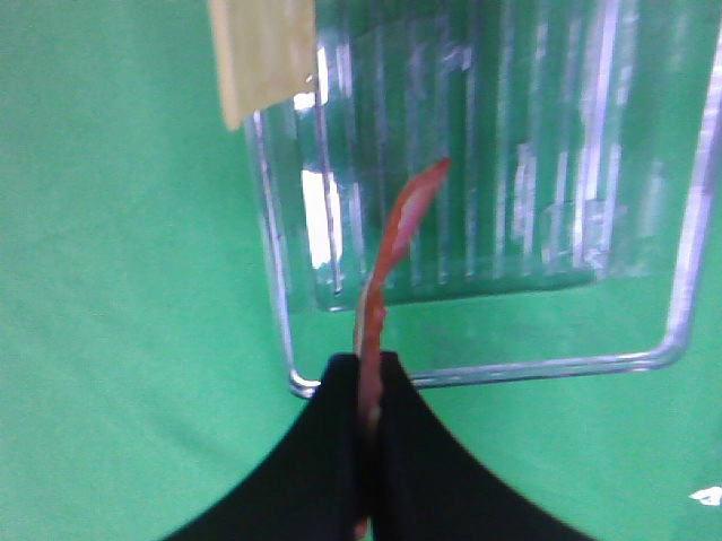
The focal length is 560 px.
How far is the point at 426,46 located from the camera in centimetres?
18.8

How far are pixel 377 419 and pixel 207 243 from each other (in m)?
0.147

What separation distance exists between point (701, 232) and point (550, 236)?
60 mm

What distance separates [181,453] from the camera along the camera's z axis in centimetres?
26.3

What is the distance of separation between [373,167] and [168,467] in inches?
6.73

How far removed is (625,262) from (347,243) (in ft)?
0.370

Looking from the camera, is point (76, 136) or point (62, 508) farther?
point (62, 508)

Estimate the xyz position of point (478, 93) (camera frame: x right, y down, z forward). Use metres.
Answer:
(0.042, -0.063, 0.195)

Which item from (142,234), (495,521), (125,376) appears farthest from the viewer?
(125,376)

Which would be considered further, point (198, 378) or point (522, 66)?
point (198, 378)

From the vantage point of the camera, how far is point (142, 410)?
253 mm

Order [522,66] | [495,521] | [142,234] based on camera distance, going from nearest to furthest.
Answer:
1. [495,521]
2. [522,66]
3. [142,234]

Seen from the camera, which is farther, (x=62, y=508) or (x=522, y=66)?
(x=62, y=508)

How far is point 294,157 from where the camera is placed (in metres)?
0.205

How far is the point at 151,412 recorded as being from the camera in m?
0.253

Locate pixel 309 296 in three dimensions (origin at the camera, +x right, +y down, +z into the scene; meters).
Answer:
(-0.021, 0.011, 0.230)

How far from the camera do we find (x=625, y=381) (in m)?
0.253

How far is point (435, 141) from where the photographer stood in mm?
203

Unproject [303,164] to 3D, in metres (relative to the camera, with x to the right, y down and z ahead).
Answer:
(-0.021, -0.040, 0.206)

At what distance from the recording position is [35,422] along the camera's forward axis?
0.834ft

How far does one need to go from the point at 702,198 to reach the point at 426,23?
0.415 ft

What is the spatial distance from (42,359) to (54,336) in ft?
0.045

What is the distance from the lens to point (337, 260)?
0.732ft
